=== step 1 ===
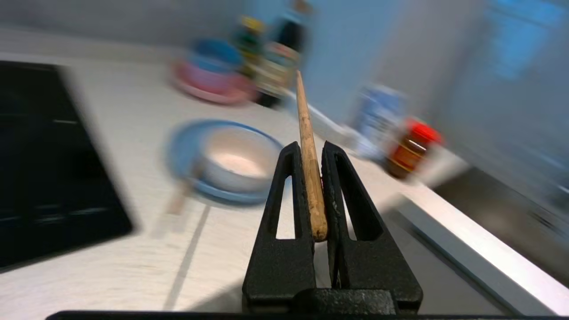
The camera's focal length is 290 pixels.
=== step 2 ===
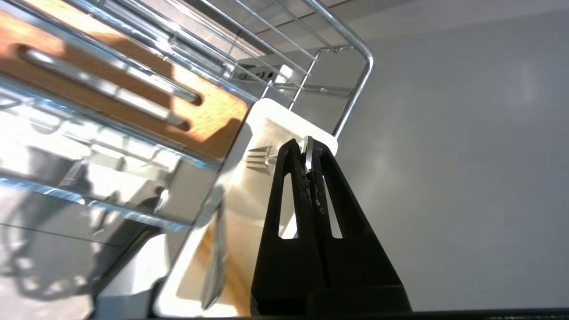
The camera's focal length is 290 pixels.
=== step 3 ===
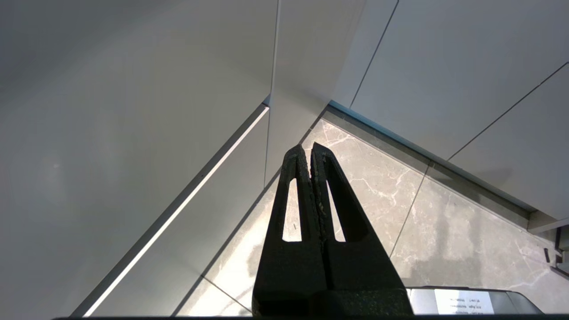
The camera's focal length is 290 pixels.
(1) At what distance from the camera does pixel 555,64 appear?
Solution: About 51.6 centimeters.
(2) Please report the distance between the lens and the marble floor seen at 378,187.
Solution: About 91.5 centimeters.
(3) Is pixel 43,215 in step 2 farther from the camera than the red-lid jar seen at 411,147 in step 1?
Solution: Yes.
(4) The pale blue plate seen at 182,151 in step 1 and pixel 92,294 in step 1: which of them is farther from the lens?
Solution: The pale blue plate seen at 182,151 in step 1.
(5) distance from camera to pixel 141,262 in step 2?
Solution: About 52.5 centimeters.
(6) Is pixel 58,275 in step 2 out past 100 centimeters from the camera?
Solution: No.
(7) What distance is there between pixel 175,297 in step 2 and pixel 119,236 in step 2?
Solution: About 65.7 centimeters.
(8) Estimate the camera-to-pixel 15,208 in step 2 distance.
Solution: About 66.5 centimeters.
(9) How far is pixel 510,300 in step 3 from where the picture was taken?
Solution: About 51.4 centimeters.
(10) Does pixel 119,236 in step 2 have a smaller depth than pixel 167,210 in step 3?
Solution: No.
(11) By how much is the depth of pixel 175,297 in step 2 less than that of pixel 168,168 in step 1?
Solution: 21.0 centimeters.
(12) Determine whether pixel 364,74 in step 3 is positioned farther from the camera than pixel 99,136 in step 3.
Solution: Yes.
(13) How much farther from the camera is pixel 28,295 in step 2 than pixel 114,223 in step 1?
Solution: 38.5 centimeters.
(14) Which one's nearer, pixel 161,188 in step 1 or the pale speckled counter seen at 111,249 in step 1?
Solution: The pale speckled counter seen at 111,249 in step 1.
